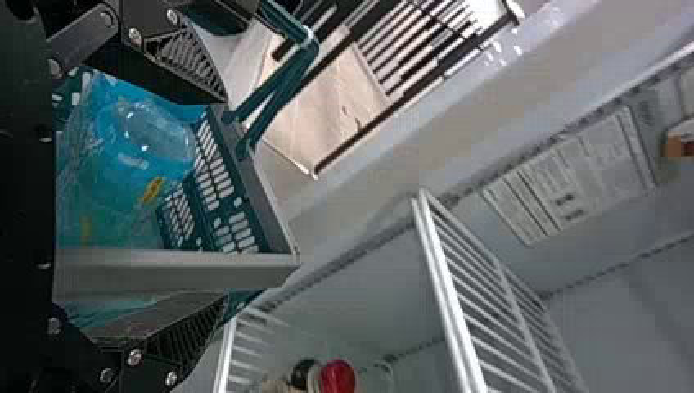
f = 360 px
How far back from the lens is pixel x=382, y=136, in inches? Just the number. 12.9
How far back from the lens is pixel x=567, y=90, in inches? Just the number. 11.3
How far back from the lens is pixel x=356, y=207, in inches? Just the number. 14.2
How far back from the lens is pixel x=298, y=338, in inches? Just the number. 19.9
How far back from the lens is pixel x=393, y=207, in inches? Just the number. 14.4
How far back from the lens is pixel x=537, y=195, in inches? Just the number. 14.5
